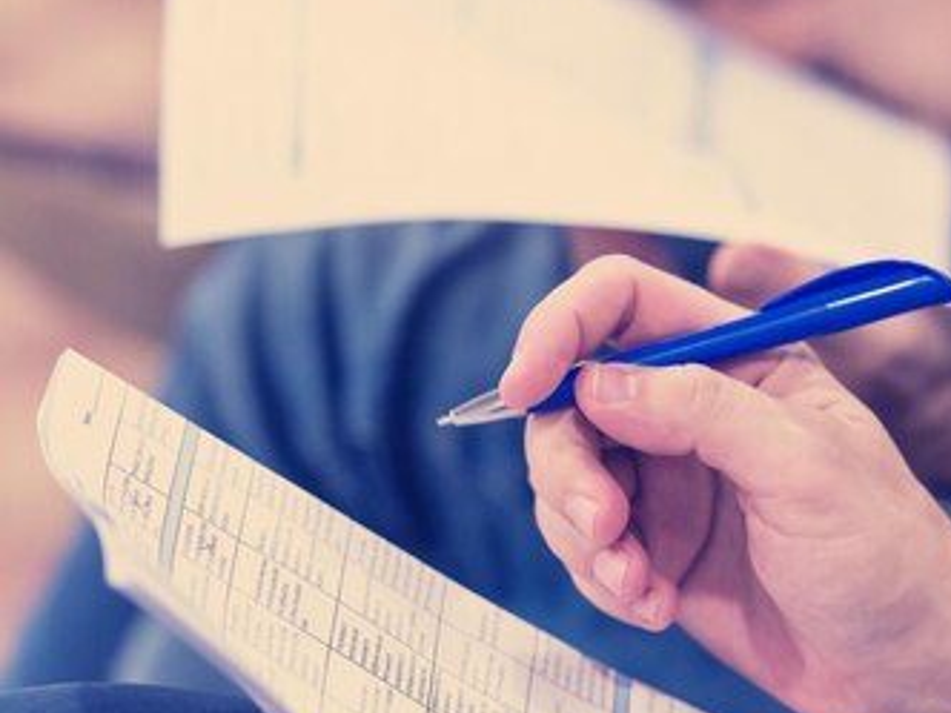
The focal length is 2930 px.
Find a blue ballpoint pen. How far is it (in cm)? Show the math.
Pixel: (754, 330)
Edges: (439, 422), (949, 279)
Size in the image = √((949 - 439)² + (422 - 279)²) = 530 px
True size ≈ 13.7 cm
Depth = focal length · true size / size in the image = 2930 · 13.7 / 530 = 75.7 cm
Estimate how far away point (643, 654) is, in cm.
89.2
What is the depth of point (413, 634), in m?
0.735
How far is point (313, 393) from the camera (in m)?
0.987
